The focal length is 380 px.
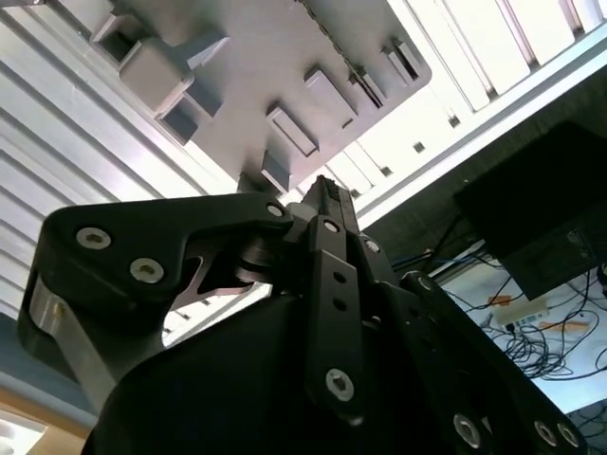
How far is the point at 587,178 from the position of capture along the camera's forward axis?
100.6cm

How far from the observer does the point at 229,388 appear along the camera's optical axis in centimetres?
6.4

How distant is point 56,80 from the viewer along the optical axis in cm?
33.5

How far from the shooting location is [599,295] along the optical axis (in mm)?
1403

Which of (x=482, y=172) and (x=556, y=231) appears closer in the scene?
(x=556, y=231)

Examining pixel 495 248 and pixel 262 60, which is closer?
pixel 262 60

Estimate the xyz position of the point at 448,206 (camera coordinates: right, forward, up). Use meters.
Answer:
(0.520, 1.339, 0.066)

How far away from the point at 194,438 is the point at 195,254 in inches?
2.04

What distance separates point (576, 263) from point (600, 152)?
0.317 m

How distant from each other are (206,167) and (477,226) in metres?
1.044

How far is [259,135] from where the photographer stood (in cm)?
35.8

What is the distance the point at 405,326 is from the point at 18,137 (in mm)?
424

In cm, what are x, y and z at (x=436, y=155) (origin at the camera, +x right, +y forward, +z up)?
(13.5, 37.8, 6.9)

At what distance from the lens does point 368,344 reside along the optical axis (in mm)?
90

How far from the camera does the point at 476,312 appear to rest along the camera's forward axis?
1.439 m

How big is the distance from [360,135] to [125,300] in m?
0.317

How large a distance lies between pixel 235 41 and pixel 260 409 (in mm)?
316

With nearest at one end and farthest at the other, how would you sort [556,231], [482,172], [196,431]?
[196,431], [556,231], [482,172]

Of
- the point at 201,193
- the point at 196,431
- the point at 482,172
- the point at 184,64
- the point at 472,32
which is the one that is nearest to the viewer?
the point at 196,431

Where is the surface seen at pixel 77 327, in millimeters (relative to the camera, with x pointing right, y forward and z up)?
(-44, 73, -20)

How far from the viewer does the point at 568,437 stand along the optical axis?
0.270ft

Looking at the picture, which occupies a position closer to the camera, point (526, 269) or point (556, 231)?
point (556, 231)

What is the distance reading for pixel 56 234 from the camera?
7.3 centimetres
